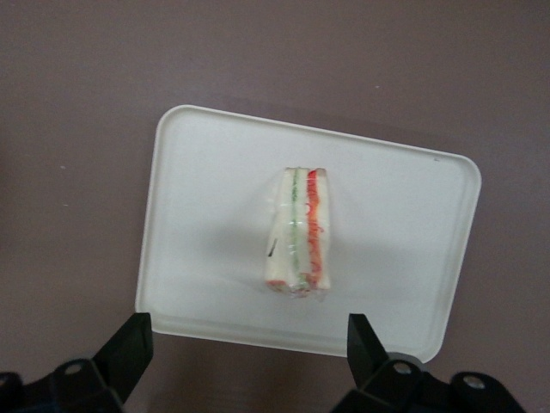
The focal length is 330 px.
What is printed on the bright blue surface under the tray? The surface is plain brown, not blue.
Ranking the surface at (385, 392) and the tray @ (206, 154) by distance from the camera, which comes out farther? The tray @ (206, 154).
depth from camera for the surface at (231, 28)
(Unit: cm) 36.1 cm.
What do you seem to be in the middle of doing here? I seem to be either about to pick up the wrapped food from the tray or to have just placed it there.
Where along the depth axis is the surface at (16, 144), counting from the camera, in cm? 36.6 cm.
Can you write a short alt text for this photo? A wrapped sandwich with green and red fillings lies on a white tray, with black gripper fingers at the bottom edge.
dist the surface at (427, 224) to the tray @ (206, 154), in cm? 27.5 cm.
